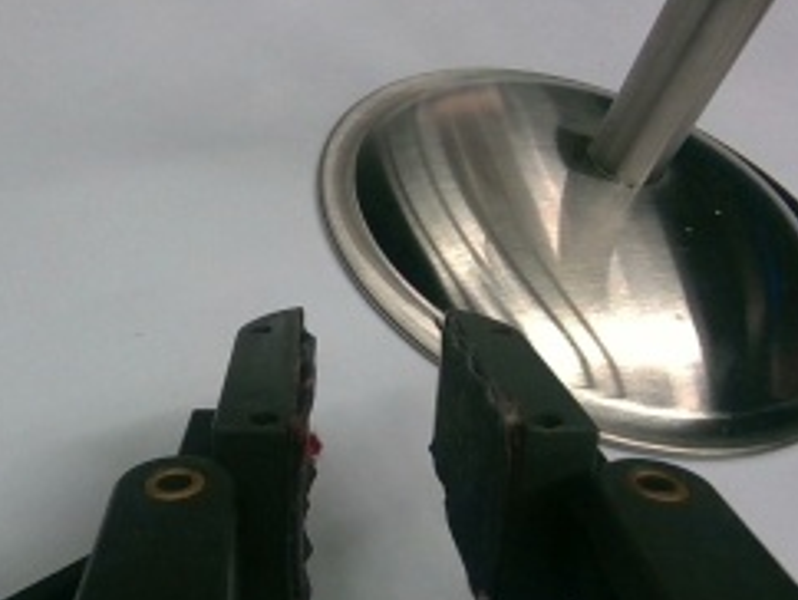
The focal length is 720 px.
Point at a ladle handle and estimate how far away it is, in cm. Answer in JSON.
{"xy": [707, 8], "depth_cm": 14.5}
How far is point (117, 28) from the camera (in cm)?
22.5
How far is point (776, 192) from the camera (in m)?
0.20
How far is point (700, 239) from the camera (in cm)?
18.2
